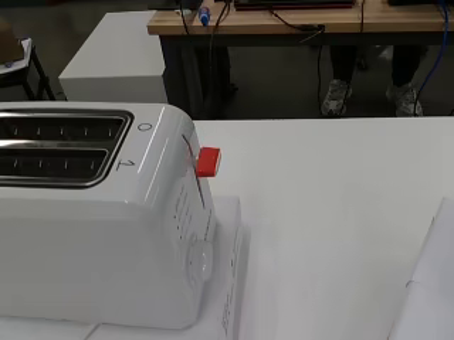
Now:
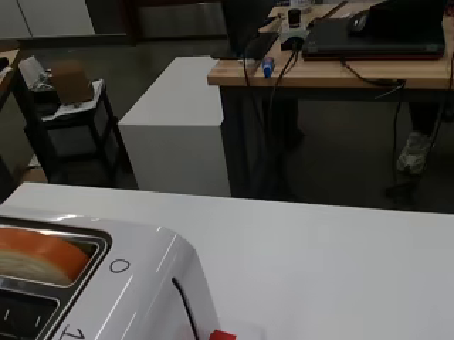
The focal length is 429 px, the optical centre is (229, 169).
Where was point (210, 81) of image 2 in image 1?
[150, 30]
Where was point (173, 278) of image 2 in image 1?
[182, 134]
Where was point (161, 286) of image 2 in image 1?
[176, 137]
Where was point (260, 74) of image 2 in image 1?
[197, 23]
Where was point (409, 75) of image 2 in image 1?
[327, 21]
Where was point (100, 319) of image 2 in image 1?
[141, 154]
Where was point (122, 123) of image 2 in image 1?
[63, 77]
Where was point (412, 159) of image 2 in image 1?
[334, 104]
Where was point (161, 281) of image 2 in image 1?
[175, 134]
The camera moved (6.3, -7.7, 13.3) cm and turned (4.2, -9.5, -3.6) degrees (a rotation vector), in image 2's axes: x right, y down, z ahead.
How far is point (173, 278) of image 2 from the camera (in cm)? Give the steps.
Same point in image 1: (182, 134)
Lens distortion: small
Corrected for the turn = (182, 134) rotated by (-4.2, 9.5, 3.6) degrees = (255, 165)
Parallax in y = 165 - 278 = -113 px
Pixels from centre = 165 - 169 = -4 px
Depth = (focal length * move down - pixels from centre * move ahead) / parallax = (429 * (-7.7) - (-4) * 13.3) / (-113) = (-3303.3 - (-53.2)) / (-113) = -3250.1 / (-113) = 28.8 cm
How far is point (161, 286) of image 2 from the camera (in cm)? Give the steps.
Same point in image 1: (176, 137)
Lens distortion: small
Corrected for the turn = (176, 137) rotated by (-4.2, 9.5, 3.6) degrees = (249, 168)
Parallax in y = 168 - 286 = -118 px
Pixels from centre = 168 - 169 = -1 px
Depth = (focal length * move down - pixels from centre * move ahead) / parallax = (429 * (-7.7) - (-1) * 13.3) / (-118) = (-3303.3 - (-13.3)) / (-118) = -3290 / (-118) = 27.9 cm
